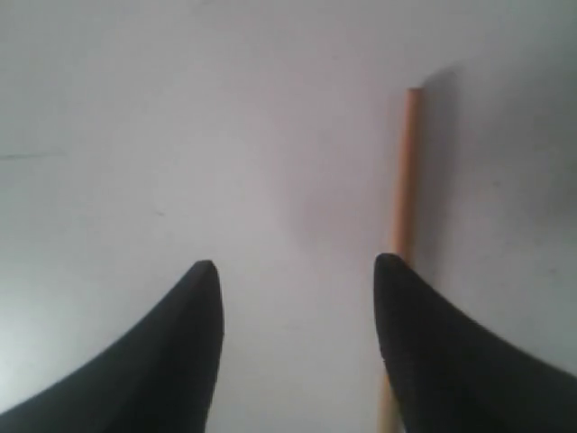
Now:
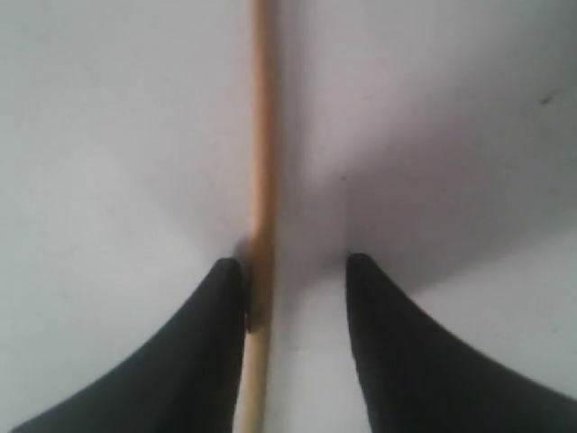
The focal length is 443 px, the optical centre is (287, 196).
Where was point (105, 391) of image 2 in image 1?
on the gripper
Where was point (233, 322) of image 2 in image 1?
on the gripper
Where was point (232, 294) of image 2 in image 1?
on the gripper
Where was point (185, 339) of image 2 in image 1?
on the gripper
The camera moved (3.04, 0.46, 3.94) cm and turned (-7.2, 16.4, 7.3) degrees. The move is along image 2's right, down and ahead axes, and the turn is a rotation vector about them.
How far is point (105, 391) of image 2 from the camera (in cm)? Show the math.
Same point in image 1: it moves with the camera, so can't triangulate
Depth by eye ≈ 6.8 cm
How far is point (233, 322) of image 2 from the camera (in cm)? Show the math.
Same point in image 1: it moves with the camera, so can't triangulate
Depth by eye ≈ 10.7 cm
